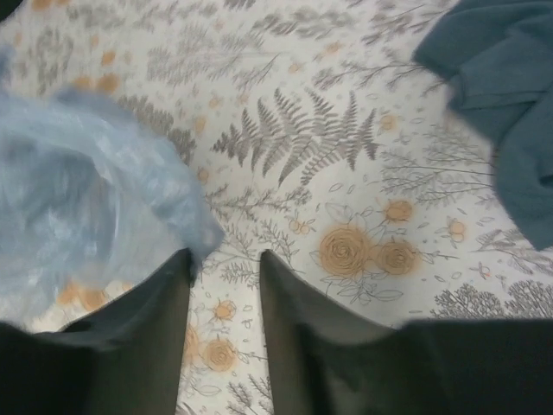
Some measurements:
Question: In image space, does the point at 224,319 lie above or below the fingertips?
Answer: Below

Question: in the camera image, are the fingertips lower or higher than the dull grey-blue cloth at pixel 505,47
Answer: Lower

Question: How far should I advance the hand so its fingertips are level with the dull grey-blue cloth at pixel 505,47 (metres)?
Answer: Around 0.189 metres

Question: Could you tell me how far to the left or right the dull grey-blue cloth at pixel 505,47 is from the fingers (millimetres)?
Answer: Right by 210 millimetres

